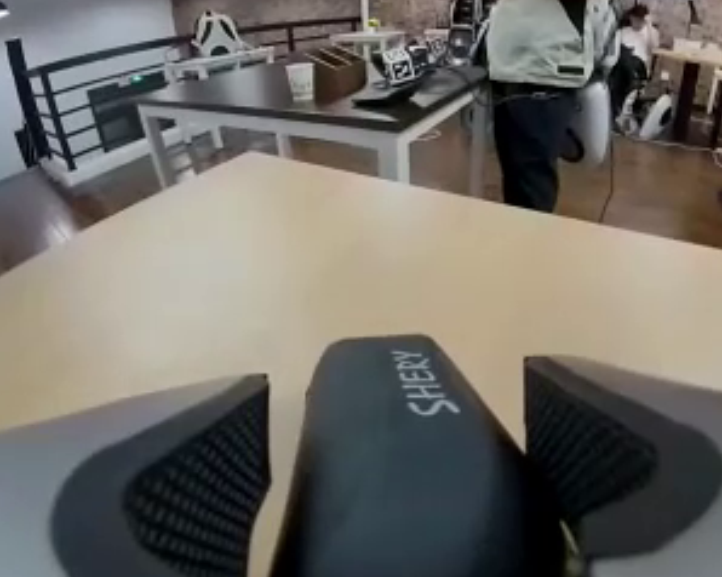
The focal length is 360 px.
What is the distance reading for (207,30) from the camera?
2.09 metres

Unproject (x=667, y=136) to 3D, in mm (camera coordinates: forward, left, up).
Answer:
(2693, -3021, 1322)

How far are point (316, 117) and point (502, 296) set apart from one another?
633 mm

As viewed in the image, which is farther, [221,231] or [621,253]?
[221,231]

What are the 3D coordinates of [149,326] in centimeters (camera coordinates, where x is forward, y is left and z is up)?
(28.0, 17.1, -3.6)

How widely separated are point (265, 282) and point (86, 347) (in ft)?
0.52

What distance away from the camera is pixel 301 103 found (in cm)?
82.8

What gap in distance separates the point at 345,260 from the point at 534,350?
173 millimetres

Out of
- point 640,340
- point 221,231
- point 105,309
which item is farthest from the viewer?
point 221,231

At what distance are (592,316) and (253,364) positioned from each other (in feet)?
0.81

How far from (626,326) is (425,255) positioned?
6.85 inches

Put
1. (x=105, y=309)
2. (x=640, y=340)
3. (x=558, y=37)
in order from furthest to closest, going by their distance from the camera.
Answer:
(x=558, y=37), (x=105, y=309), (x=640, y=340)

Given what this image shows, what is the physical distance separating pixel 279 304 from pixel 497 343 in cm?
16.6

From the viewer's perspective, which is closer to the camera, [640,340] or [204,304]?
[640,340]

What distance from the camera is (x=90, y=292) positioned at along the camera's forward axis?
0.31 m

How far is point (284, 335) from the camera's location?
0.27m

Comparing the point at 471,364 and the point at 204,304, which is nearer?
the point at 471,364

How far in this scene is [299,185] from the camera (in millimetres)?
449

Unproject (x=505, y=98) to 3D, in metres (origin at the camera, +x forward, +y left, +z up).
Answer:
(0.965, -0.449, 0.570)

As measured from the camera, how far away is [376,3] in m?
3.64

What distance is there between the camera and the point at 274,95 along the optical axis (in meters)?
0.90

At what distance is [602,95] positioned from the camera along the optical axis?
1057 millimetres

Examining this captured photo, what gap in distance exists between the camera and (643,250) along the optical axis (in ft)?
0.97
